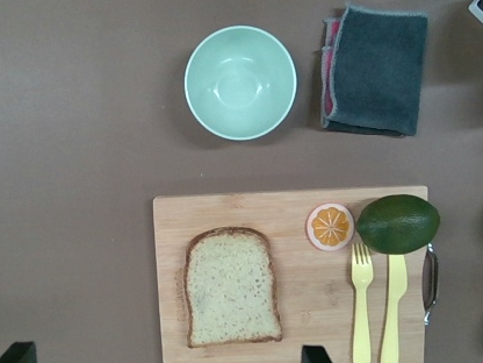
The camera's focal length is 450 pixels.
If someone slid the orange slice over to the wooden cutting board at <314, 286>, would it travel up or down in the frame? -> down
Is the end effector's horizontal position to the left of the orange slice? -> yes
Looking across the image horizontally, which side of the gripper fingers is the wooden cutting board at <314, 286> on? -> right
